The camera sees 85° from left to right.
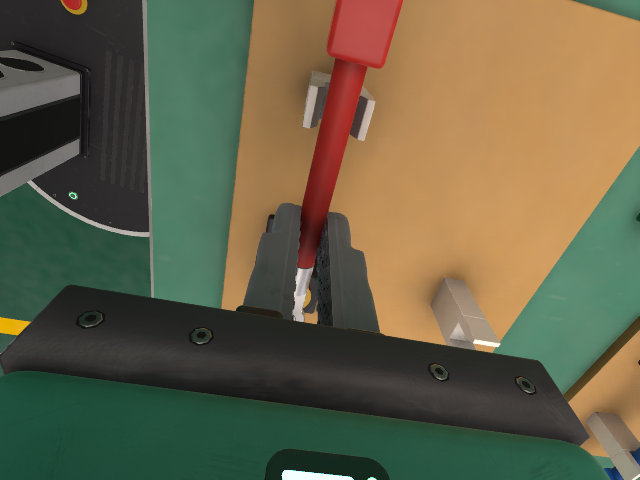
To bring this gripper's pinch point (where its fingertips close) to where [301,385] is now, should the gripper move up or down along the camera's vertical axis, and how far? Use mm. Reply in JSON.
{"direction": "down", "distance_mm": 34}

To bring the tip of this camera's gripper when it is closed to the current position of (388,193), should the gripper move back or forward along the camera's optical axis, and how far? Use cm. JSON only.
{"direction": "forward", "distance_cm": 4.6}

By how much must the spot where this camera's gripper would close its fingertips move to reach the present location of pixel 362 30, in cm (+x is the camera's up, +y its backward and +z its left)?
(6.0, 5.4, -1.8)

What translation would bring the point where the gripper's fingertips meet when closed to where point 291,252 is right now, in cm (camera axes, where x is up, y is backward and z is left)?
(-1.1, 4.0, 0.5)

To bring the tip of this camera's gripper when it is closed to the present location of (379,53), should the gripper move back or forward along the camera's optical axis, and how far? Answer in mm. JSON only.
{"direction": "back", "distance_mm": 51}

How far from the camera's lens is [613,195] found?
0.725ft

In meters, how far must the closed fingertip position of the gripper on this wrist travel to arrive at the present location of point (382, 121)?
0.073

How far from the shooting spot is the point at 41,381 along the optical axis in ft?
0.179

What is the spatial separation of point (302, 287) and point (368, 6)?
117 millimetres

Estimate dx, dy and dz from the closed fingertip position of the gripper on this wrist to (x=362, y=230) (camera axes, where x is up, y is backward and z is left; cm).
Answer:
(0.0, -5.9, -3.2)

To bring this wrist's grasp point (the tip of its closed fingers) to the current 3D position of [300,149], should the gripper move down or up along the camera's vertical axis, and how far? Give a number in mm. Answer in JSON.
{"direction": "up", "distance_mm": 44}

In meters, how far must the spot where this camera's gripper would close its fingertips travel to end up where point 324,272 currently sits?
0.038

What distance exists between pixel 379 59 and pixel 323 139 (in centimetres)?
3.4

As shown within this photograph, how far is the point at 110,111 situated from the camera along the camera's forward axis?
29.35 inches

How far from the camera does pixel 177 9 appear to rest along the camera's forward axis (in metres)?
0.168

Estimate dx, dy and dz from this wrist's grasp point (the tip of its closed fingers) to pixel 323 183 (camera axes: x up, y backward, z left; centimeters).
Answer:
(1.7, 2.2, -0.6)

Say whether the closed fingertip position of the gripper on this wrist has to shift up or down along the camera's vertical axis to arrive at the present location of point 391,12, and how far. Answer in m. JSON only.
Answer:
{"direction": "up", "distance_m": 0.064}

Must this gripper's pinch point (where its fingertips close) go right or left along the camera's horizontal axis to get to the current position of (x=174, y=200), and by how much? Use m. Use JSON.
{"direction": "left", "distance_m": 0.087}

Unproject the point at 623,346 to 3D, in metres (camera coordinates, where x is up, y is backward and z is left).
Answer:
(-0.086, -0.283, -0.246)
